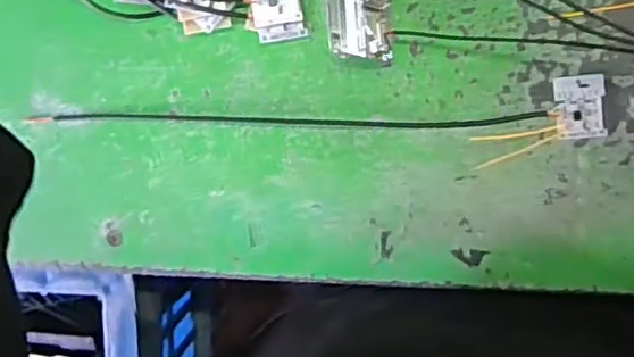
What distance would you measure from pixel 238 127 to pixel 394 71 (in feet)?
0.298

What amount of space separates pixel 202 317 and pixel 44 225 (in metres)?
0.245

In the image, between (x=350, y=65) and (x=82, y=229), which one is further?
(x=82, y=229)

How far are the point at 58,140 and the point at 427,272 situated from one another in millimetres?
217

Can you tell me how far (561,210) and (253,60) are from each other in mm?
181

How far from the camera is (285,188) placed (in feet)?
1.258

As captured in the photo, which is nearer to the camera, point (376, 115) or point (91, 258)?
point (376, 115)

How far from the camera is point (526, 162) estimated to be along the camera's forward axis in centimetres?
35.4

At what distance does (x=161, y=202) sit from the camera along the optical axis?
15.74 inches

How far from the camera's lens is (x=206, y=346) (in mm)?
636

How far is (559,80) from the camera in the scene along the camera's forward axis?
0.343 m

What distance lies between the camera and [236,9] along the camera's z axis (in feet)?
1.201

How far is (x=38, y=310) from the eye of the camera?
731 millimetres

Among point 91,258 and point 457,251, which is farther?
point 91,258

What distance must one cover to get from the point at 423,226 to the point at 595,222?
0.090 metres

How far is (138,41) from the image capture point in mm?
385

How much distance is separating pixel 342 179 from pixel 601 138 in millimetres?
137

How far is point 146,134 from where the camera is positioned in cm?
39.3

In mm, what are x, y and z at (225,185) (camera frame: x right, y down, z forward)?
(-49, 3, 390)

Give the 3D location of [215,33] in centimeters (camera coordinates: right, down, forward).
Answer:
(-5.3, -7.7, 37.1)

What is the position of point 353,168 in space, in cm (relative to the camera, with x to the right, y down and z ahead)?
(2.1, -0.6, 37.3)
